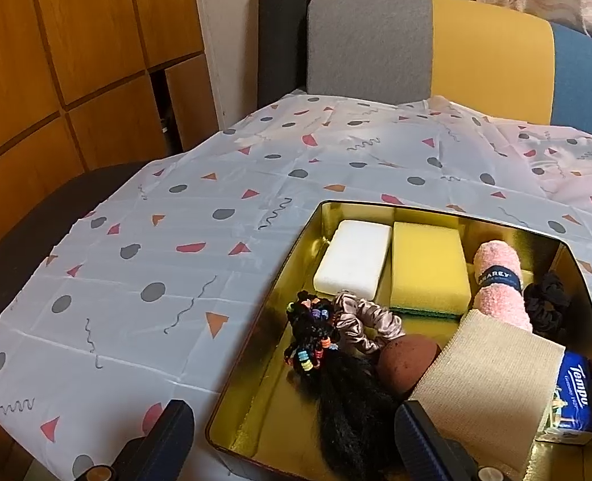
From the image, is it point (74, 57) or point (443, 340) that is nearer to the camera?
point (443, 340)

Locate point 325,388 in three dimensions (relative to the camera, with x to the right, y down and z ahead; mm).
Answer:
(20, 98, 218)

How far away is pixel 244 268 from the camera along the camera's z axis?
37.1 cm

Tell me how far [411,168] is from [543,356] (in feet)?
1.331

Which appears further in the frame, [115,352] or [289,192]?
[289,192]

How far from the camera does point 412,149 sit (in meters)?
0.600

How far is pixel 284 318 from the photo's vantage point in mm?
294

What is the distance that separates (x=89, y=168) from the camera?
0.852 meters

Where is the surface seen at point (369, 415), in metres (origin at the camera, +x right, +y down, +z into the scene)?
(0.047, 0.107, 0.194)

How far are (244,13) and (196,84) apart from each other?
1.172 ft

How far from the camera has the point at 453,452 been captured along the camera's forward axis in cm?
7.0

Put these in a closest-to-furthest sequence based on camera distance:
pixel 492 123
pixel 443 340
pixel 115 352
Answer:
pixel 443 340, pixel 115 352, pixel 492 123

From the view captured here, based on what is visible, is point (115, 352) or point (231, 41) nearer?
point (115, 352)

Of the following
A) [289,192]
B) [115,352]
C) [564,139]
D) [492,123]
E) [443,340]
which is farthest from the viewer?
[492,123]

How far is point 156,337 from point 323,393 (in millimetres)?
176

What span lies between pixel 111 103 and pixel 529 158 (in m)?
1.124

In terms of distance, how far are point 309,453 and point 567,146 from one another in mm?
911

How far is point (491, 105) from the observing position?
0.863 metres

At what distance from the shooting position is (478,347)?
201 millimetres

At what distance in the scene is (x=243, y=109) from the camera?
4.785 ft

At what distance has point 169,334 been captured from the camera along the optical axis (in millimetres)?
306

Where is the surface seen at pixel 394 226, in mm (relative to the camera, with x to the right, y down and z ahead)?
(100, -17, 346)

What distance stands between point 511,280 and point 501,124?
76.6cm
